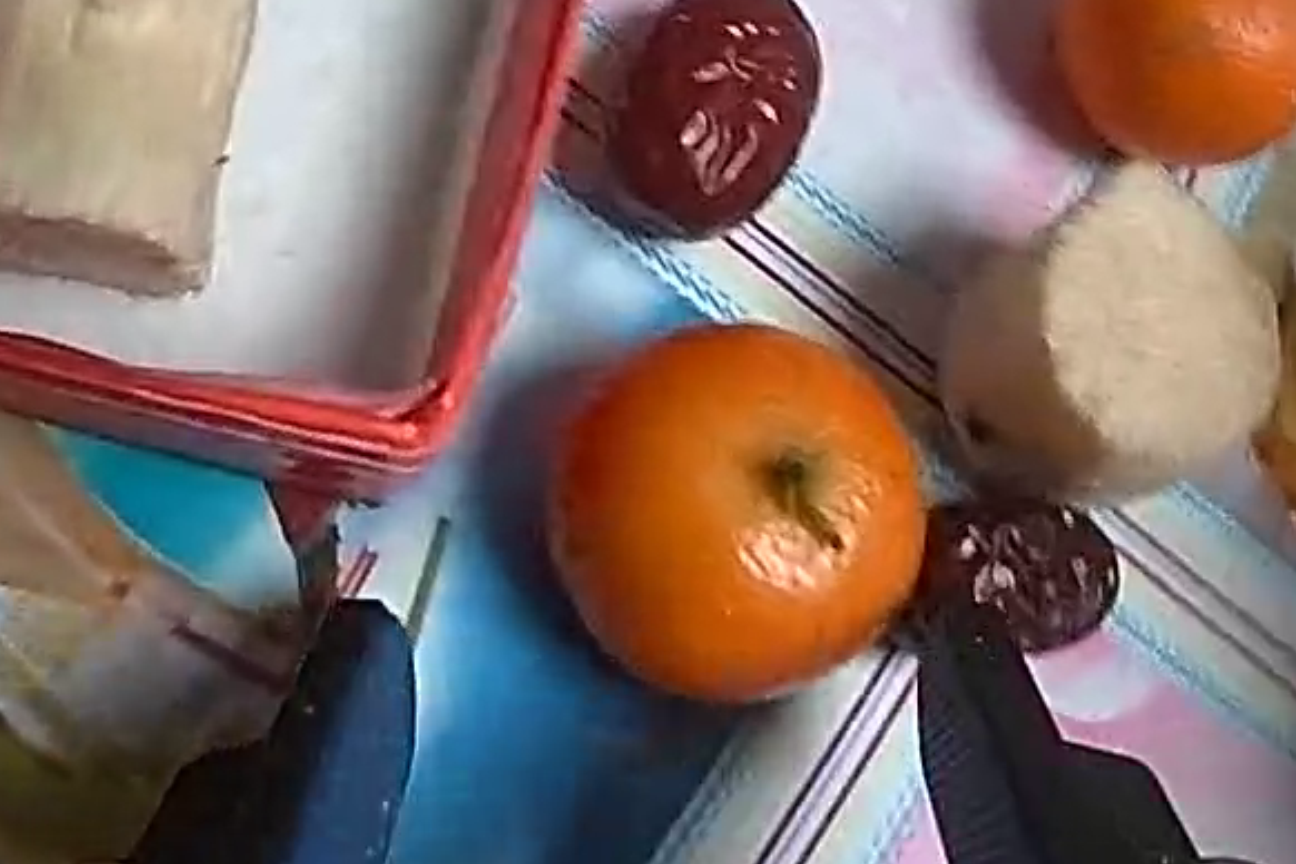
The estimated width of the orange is 3.3 cm.
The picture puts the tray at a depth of 10.9 cm.
